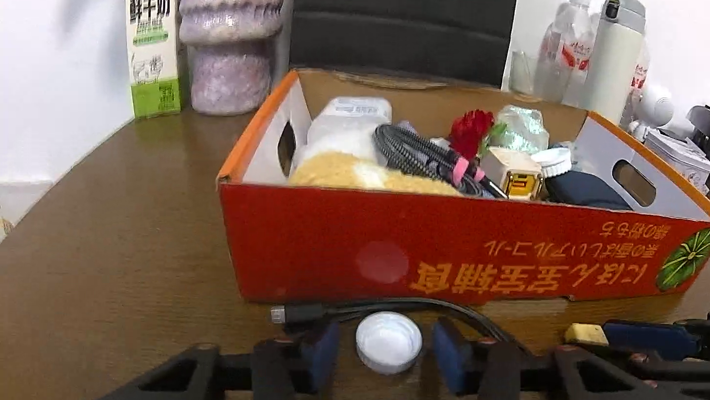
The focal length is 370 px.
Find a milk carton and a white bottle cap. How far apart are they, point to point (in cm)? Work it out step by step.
Milk carton: at (153, 35), depth ≈ 33.4 cm
White bottle cap: at (389, 344), depth ≈ 15.7 cm
Difference in the image plane ≈ 41.6 cm
Depth difference = 33.4 − 15.7 = 17.7 cm
Straight-line distance = √(difference in the image plane² + depth difference²) = √(41.6² + 17.7²) = 45.2 cm
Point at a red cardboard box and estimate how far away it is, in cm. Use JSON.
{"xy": [470, 250], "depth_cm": 16.4}
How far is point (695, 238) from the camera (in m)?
0.179
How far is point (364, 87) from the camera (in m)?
0.328
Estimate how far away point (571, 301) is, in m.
0.201
